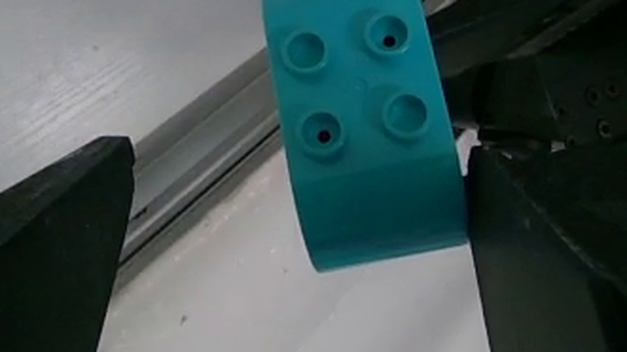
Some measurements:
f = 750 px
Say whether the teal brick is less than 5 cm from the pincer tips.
yes
